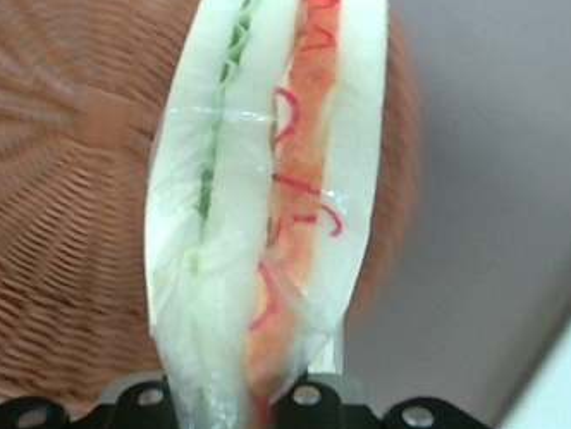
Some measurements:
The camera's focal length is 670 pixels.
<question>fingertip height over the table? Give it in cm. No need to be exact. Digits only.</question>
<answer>19</answer>
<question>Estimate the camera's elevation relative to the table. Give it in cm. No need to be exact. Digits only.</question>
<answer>33</answer>
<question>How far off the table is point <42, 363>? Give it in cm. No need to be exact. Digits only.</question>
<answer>4</answer>
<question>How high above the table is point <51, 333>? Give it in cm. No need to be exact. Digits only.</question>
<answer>3</answer>
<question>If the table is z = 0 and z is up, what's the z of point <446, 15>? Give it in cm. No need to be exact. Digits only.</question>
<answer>0</answer>
